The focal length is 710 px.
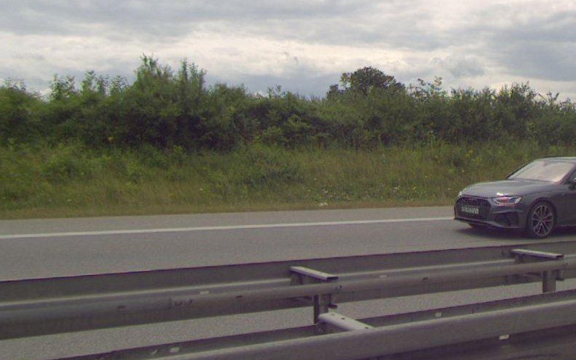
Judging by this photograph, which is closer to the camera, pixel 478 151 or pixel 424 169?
pixel 424 169

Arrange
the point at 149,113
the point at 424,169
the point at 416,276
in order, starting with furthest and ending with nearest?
the point at 424,169
the point at 149,113
the point at 416,276

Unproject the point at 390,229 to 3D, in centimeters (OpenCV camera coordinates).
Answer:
(185, 84, 1265)

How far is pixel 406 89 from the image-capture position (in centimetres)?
2826

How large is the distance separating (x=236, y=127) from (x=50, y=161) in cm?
655

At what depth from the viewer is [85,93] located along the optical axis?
21867mm

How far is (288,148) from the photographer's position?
2372cm

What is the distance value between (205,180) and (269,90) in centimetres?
584

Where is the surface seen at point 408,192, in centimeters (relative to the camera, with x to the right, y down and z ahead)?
(325, 32, 1887)

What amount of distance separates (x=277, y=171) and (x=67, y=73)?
23.8ft

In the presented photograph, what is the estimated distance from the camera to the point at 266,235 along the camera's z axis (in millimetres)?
11640

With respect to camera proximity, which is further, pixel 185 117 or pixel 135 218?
pixel 185 117

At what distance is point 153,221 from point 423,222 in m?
5.07

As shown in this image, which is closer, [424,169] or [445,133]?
[424,169]

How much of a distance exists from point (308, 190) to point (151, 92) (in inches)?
232

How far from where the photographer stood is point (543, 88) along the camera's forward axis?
98.5 ft

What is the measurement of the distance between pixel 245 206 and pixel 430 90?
1433cm

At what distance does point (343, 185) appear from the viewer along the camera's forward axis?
21.7 m

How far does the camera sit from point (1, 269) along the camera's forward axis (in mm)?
8769

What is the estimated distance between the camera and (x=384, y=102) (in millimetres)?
26609

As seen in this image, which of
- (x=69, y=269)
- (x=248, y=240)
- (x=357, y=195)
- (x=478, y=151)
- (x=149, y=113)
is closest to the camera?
(x=69, y=269)

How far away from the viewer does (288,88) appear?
81.9 ft

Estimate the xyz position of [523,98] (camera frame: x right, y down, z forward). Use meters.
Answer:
(10.48, -3.48, 30.68)
